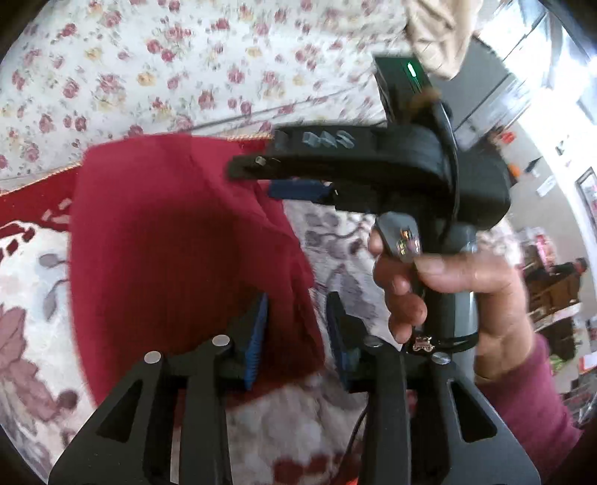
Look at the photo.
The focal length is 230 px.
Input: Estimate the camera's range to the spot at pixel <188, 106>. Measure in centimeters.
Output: 26.3cm
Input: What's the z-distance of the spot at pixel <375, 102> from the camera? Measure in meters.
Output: 0.459m
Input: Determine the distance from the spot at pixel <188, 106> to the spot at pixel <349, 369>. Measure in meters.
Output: 0.356m
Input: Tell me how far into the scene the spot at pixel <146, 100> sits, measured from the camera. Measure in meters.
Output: 0.220m
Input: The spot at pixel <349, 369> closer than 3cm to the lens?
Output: no
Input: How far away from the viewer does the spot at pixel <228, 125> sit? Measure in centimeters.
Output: 31.9cm
